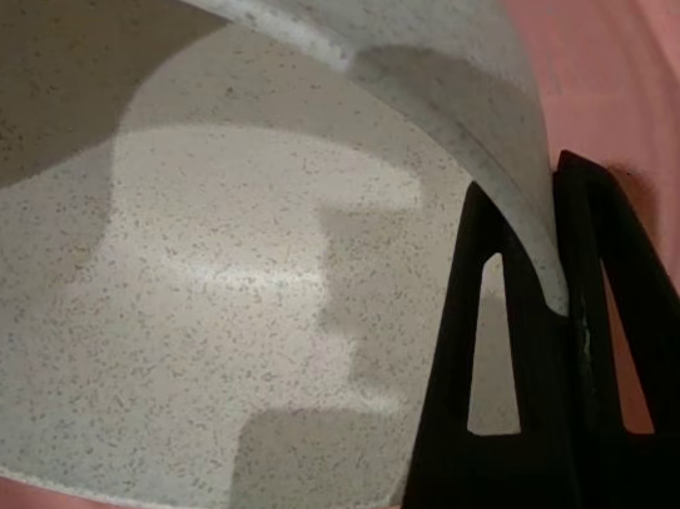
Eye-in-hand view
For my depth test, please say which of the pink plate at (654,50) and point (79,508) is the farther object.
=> Point (79,508)
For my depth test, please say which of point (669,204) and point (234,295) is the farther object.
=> Point (234,295)
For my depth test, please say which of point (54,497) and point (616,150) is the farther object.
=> Point (54,497)
